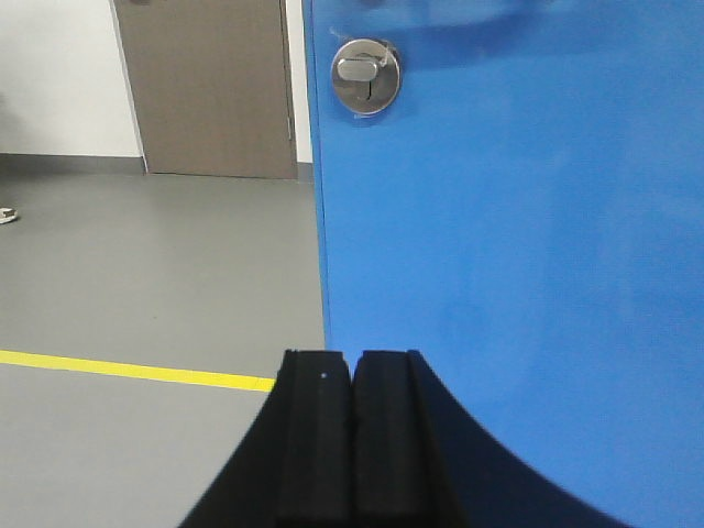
Which one is less deep in the scene, the surface at column 450, row 353 or the surface at column 237, row 380? Answer in a sentence. -> It's the surface at column 450, row 353.
What's the distance between the surface at column 33, row 303 and the surface at column 450, row 353? Tell me briefly. -> Somewhere around 2.02 m.
Which of the surface at column 573, row 46 and the surface at column 25, row 473 is at the greater distance from the camera? Answer in a sentence. -> That's the surface at column 25, row 473.
Depth check: is the surface at column 33, row 303 in front of the surface at column 68, row 446 from the camera's point of view? -> No
